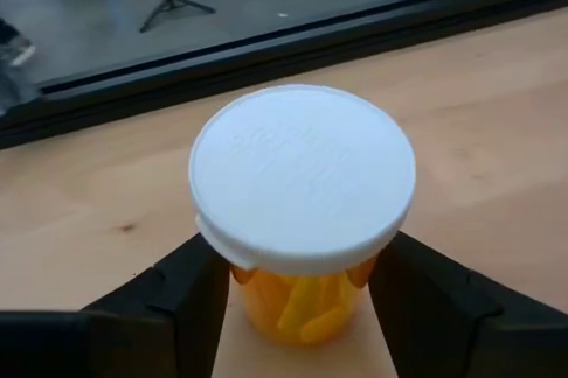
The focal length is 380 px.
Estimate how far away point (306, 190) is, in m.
0.08
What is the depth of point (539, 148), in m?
0.16
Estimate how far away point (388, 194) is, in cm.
8.0
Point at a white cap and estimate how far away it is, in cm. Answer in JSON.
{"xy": [303, 167], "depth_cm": 8.6}
